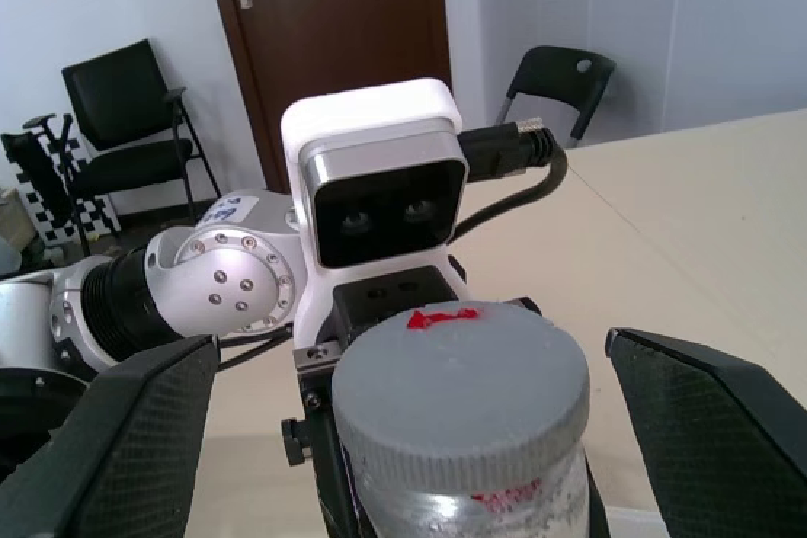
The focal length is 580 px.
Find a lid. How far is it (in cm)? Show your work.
Pixel: (461, 390)
Edges: (333, 397), (588, 397)
Apparent size = 588 - 333 = 255 px
Physical size ~ 4.2 cm
Distance from the camera = focal length * physical size / apparent size = 580 * 4.2 / 255 = 9.6 cm
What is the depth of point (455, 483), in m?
0.09
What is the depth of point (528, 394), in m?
0.09
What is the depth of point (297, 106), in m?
0.15
